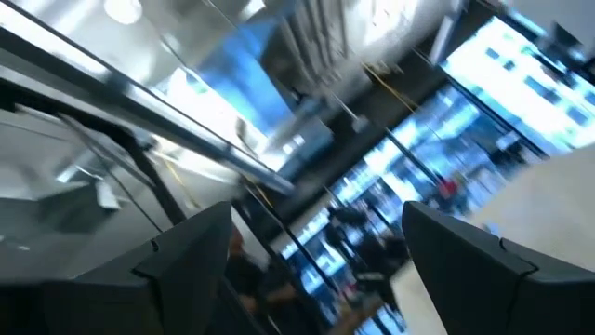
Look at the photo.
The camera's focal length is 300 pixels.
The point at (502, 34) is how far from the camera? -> Roughly 386.0 cm.
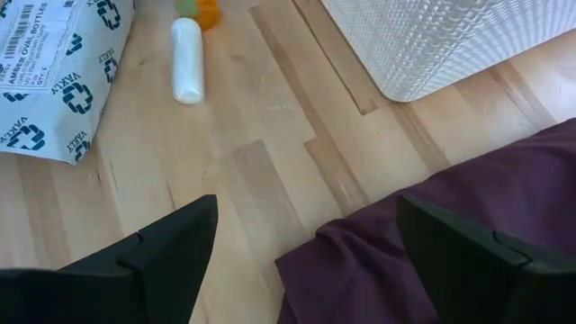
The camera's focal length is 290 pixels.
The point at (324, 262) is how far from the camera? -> Roughly 18.3 cm.
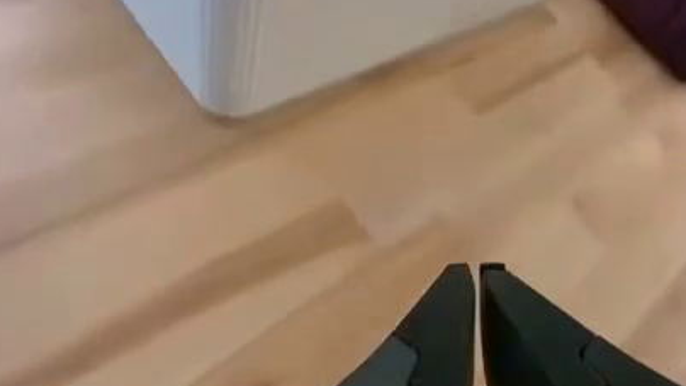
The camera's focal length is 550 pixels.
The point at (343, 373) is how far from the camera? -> Roughly 30.4 cm.
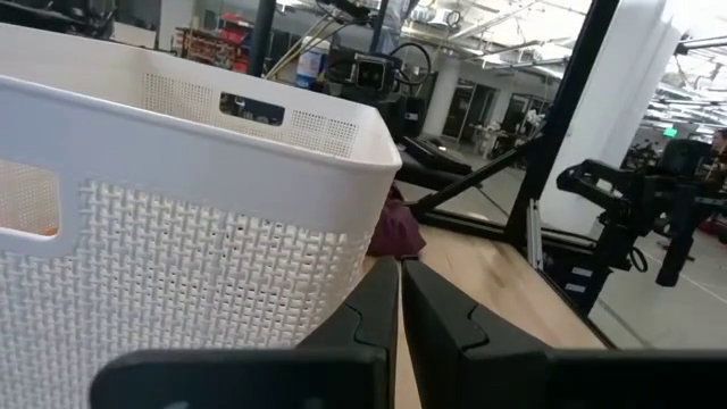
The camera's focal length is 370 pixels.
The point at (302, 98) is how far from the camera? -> Roughly 44.7 cm.
